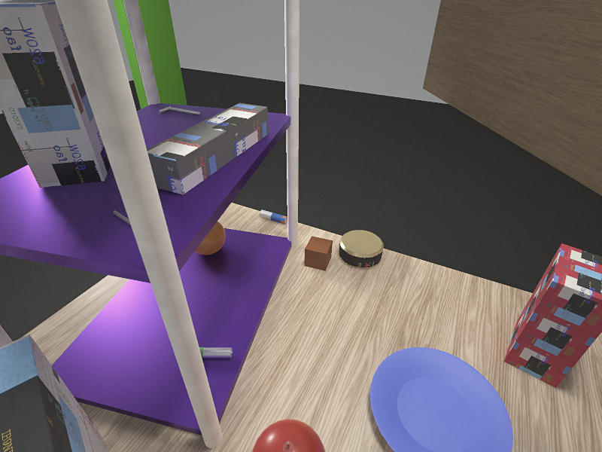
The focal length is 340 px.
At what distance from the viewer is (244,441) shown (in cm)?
41.2

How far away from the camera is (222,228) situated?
0.66 metres

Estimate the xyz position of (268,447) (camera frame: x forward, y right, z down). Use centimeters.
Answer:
(34.3, -3.3, 22.0)

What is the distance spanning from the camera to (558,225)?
2.21 meters

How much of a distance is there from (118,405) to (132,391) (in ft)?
0.07

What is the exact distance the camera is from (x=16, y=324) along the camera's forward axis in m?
1.54

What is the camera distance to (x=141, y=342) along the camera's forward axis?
506 mm

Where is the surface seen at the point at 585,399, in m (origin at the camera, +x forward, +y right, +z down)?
(0.457, 0.378, 0.231)

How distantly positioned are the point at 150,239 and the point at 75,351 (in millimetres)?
389

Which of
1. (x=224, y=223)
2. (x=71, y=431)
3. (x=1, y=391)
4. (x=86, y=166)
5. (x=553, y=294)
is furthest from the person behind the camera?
(x=224, y=223)

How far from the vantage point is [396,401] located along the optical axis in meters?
0.45

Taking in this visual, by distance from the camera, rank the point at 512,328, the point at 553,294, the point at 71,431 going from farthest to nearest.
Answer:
the point at 512,328 → the point at 553,294 → the point at 71,431

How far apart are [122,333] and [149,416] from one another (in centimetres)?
14.7

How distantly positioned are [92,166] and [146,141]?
118mm

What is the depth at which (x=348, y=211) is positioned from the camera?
91.52 inches

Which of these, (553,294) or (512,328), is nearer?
(553,294)

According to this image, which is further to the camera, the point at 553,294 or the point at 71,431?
the point at 553,294

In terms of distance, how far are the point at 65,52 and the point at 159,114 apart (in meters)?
0.24

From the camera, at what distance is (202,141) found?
36.6 centimetres

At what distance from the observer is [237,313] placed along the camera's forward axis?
1.810ft

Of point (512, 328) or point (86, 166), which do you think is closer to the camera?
point (86, 166)

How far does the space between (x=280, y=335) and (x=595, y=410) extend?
1.407 feet

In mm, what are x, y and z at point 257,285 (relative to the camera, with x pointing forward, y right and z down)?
(604, -76, 104)
